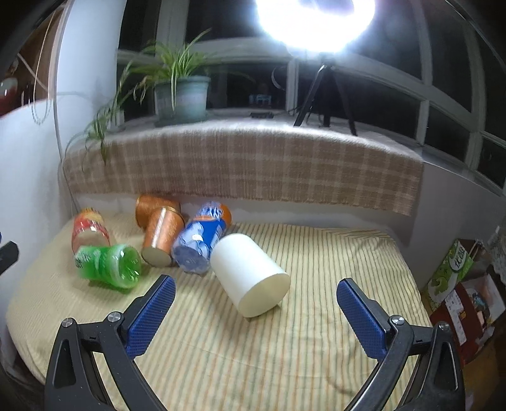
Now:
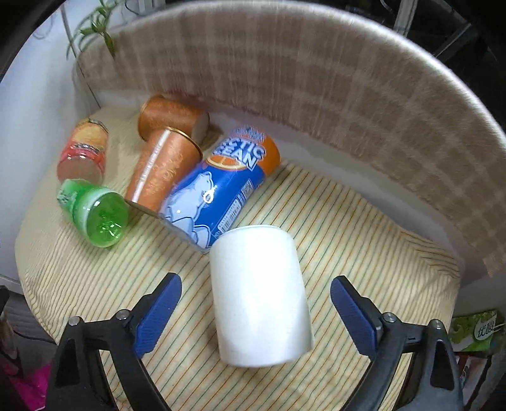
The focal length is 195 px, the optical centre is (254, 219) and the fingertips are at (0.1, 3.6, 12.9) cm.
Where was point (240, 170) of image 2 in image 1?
[213, 220]
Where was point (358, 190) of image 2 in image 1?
[283, 222]
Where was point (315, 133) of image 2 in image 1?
[246, 195]
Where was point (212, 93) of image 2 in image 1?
[182, 189]
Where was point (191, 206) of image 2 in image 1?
[195, 235]
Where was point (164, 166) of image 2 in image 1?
[167, 227]
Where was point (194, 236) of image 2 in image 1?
[199, 251]
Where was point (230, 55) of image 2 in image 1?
[193, 162]
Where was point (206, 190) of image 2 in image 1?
[200, 229]
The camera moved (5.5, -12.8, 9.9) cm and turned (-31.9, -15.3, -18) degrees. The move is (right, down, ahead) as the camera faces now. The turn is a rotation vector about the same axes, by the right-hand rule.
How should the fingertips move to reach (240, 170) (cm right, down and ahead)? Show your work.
In image 1: (213, 220)
Lens distortion: small
Corrected for the turn = (213, 220) rotated by (31.9, 15.3, 18) degrees = (285, 95)
Parallax in y = 95 - 170 = -75 px
Pixels from centre = 95 - 219 = -124 px
Depth = (focal length * move down - pixels from centre * move ahead) / parallax = (195 * (-12.8) - (-124) * 9.9) / (-75) = (-2496 - (-1227.6)) / (-75) = -1268.4 / (-75) = 16.9 cm
Right of the camera ≈ -1.3 cm
Down from the camera ≈ -4.4 cm
From the fingertips = (right, down, depth) - fingertips = (-1.3, -4.4, 16.9) - (0.1, 3.6, 12.9) = (-1.4, -8.0, 4.0) cm
Between the fingers? no
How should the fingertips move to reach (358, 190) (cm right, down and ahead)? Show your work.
In image 1: (283, 222)
Lens distortion: large, but it mostly cancels out here
Corrected for the turn = (283, 222) rotated by (31.9, 15.3, 18) degrees = (367, 120)
Parallax in y = 120 - 190 = -70 px
Pixels from centre = 120 - 219 = -99 px
Depth = (focal length * move down - pixels from centre * move ahead) / parallax = (195 * (-12.8) - (-99) * 9.9) / (-70) = (-2496 - (-980.1)) / (-70) = -1515.9 / (-70) = 21.7 cm
Right of the camera ≈ 13.0 cm
Down from the camera ≈ -3.6 cm
From the fingertips = (right, down, depth) - fingertips = (13.0, -3.6, 21.7) - (0.1, 3.6, 12.9) = (12.9, -7.2, 8.8) cm
Between the fingers? no
